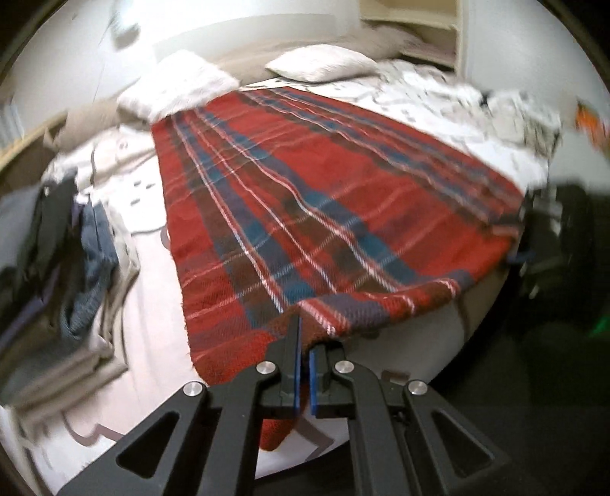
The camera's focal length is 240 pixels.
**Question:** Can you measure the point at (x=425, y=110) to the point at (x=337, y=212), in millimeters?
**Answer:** 512

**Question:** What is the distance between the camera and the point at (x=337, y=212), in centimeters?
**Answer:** 24.4

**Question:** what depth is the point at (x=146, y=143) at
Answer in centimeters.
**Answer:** 48.7

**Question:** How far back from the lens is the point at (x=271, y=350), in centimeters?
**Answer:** 9.1

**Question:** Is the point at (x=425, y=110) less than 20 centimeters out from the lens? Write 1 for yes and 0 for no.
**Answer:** 0

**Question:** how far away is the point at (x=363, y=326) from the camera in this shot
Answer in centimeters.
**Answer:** 10.5

